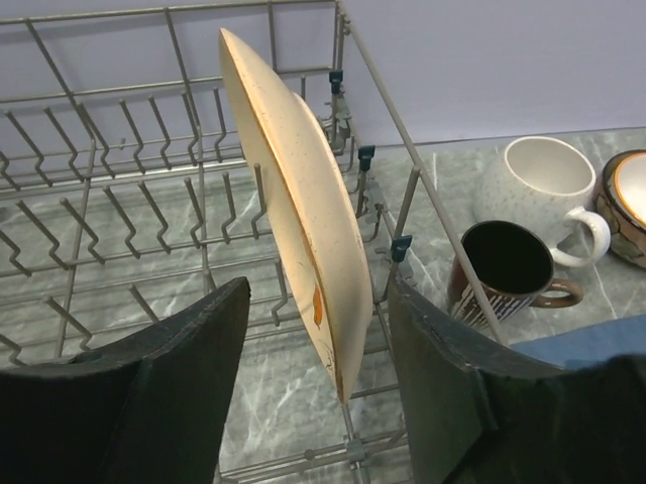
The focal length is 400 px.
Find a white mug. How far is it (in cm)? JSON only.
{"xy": [557, 175], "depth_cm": 37.2}
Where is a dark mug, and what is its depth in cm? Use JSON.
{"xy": [512, 262], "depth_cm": 31.3}
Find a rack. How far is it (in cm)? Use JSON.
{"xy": [88, 192], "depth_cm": 40.6}
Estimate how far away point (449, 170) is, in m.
0.46
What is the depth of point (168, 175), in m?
0.43
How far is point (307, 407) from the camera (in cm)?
30.2
